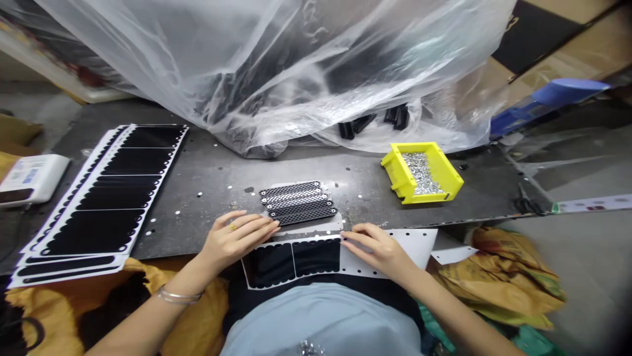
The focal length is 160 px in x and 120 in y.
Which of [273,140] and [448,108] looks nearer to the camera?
[273,140]

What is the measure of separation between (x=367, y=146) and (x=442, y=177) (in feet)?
0.647

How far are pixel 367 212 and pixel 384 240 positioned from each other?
3.94 inches

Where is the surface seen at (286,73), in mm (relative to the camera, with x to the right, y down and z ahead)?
(-48, -275, 312)

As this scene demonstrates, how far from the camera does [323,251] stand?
48.2 cm

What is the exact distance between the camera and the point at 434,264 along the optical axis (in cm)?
63.2

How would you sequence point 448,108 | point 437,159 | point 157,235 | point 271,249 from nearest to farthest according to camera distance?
1. point 157,235
2. point 437,159
3. point 271,249
4. point 448,108

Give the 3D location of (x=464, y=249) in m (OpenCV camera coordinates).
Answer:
(0.537, 0.322, 0.544)

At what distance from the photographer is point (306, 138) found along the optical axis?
0.447 meters

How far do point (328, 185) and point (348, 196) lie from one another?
0.059 metres

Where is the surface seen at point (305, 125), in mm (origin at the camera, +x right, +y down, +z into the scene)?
(-10, -157, 349)

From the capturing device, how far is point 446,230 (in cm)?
61.0

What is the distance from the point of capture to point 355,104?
33.3 cm

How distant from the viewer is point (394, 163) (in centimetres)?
37.3

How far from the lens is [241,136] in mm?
371

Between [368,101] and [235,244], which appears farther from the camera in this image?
[368,101]

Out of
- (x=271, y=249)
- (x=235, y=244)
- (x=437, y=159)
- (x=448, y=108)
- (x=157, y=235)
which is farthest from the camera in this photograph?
(x=448, y=108)

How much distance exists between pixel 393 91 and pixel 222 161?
438 millimetres

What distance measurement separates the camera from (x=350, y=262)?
351mm

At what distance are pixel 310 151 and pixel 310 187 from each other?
0.158m

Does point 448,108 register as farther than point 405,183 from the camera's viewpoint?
Yes

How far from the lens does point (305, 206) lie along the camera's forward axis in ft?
1.054

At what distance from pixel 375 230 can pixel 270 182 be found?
0.260 meters
